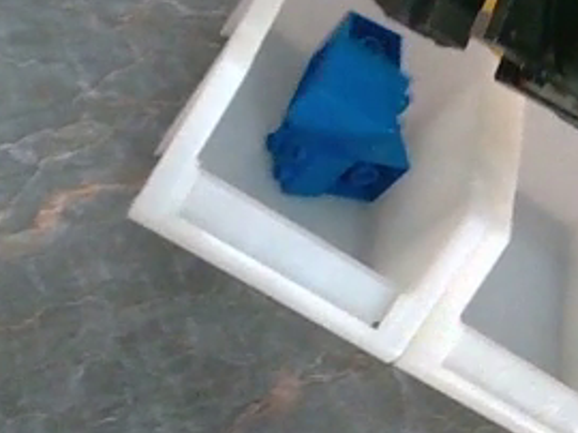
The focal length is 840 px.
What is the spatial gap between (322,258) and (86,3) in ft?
0.550

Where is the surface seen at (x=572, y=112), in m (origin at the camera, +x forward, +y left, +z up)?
(0.292, -0.101, 0.037)

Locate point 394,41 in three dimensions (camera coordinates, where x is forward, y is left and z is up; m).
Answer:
(0.399, -0.051, 0.083)

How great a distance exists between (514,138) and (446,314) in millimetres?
89

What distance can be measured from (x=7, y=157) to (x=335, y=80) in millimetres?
132

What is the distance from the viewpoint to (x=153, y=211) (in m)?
0.310

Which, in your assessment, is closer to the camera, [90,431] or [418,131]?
[90,431]

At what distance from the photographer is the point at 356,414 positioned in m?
0.349

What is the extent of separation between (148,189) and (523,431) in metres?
0.187

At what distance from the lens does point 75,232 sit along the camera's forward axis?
0.327 meters

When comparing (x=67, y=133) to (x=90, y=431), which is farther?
(x=67, y=133)

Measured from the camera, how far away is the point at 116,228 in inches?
13.29

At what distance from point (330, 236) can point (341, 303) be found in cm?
6.6

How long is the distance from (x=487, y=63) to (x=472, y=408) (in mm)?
161

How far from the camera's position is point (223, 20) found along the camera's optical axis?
17.02 inches

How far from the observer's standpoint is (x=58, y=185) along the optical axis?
334 millimetres

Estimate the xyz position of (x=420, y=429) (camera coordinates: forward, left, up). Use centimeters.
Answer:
(36.2, -5.8, -9.3)

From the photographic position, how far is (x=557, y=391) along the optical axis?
350 millimetres

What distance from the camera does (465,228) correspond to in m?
0.327

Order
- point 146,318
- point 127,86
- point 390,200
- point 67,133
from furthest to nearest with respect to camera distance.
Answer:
point 390,200 → point 127,86 → point 67,133 → point 146,318

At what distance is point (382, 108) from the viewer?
0.353 meters

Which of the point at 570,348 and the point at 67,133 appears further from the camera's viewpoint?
the point at 570,348

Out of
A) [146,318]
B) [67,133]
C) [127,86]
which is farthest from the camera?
[127,86]
